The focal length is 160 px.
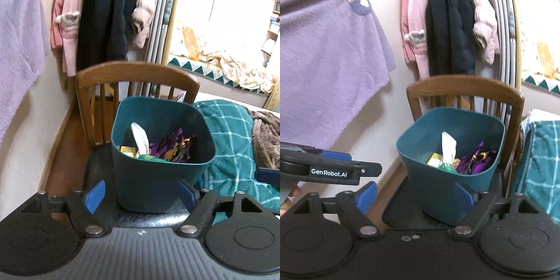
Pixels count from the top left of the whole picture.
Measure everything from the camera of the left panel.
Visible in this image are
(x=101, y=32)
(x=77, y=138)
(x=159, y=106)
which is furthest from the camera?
(x=77, y=138)

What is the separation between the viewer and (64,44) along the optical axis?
0.816 m

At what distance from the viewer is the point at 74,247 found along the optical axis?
1.72 inches

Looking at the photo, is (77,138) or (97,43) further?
(77,138)

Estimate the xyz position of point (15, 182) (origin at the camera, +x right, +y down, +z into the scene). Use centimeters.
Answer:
(-60.0, 19.8, 57.9)

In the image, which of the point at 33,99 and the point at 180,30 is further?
the point at 180,30

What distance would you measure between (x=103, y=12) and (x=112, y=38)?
0.167 meters

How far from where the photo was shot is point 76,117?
4.640ft

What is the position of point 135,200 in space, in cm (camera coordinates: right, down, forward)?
(-1.4, 15.9, 40.4)

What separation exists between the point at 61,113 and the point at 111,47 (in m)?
0.738

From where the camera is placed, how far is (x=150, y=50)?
1176mm

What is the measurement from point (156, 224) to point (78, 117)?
1.225 metres

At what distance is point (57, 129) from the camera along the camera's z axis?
3.789ft

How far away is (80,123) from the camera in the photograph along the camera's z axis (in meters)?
1.367

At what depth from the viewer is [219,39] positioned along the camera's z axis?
136.9 centimetres

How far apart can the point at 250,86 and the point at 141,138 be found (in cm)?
176.4

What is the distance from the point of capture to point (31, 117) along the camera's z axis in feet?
2.435
